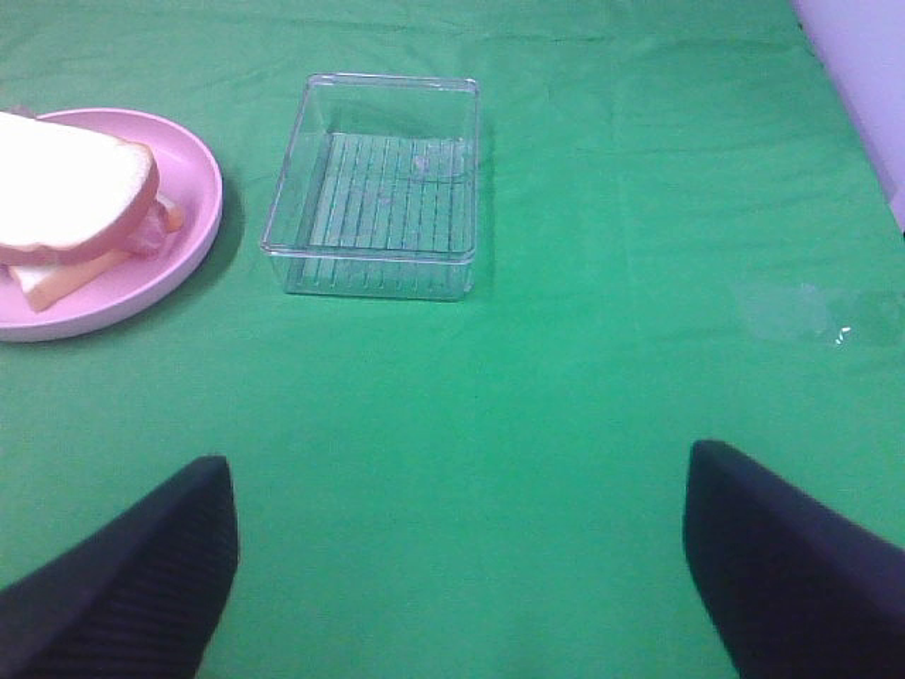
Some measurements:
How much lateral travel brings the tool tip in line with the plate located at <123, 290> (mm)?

left: 203

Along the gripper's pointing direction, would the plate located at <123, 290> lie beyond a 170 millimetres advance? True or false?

true

